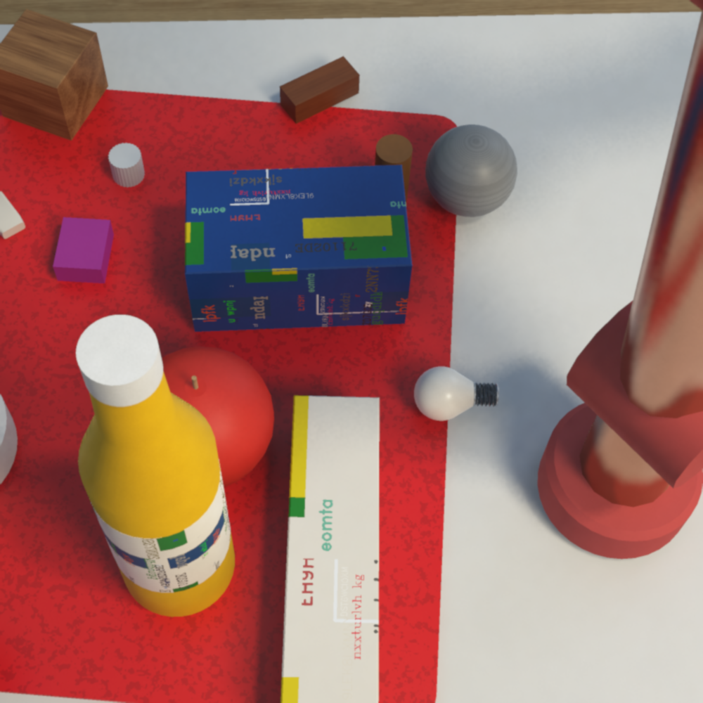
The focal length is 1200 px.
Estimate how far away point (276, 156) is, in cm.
78.0
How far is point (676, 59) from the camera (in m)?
0.834
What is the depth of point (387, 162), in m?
0.719
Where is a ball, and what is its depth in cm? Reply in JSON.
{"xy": [471, 170], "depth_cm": 71.4}
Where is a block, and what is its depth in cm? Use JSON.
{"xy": [50, 74], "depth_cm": 74.2}
